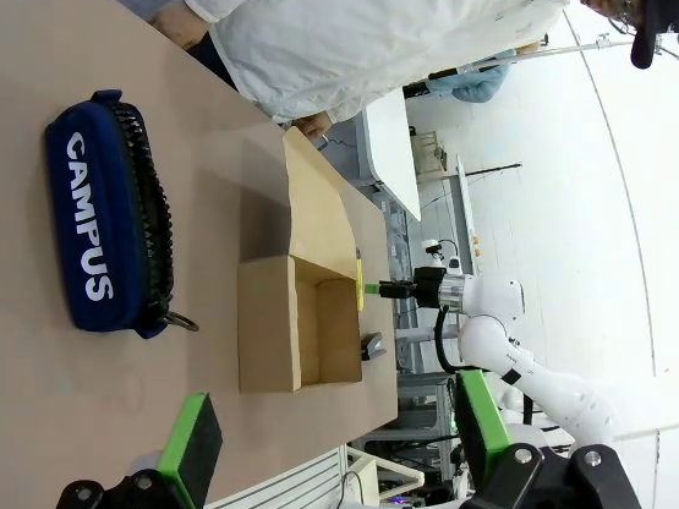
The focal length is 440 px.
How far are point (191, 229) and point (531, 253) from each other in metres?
3.999

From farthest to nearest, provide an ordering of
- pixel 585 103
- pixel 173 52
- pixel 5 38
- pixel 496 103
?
pixel 496 103, pixel 585 103, pixel 173 52, pixel 5 38

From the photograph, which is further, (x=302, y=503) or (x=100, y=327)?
(x=302, y=503)

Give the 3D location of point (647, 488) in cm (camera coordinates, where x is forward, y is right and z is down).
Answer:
(294.2, 283.3, 210.5)

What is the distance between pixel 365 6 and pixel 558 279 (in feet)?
12.612

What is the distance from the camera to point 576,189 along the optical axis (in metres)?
3.903

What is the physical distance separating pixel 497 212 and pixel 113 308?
4.279 meters

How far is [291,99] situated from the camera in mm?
785

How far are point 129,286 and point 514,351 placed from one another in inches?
29.23

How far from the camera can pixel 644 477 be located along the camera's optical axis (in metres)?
2.994

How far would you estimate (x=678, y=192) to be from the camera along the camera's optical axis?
3395 mm

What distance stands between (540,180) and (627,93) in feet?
4.691

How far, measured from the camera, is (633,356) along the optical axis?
333.9 cm

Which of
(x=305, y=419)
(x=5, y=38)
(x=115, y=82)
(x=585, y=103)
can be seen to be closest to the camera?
(x=5, y=38)

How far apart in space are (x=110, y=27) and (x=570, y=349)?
414.5 cm

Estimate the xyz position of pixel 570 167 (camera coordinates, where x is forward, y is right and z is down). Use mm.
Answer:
(3963, 2300, -879)

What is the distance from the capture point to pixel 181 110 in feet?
1.780

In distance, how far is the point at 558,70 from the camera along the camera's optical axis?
4166 mm

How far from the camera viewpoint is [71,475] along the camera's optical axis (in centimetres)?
31.5

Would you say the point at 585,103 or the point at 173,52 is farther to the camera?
the point at 585,103

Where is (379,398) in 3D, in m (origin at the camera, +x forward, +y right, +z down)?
(1.061, 0.101, 0.356)

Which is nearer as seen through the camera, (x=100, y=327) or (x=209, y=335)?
(x=100, y=327)

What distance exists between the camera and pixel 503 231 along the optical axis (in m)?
4.154
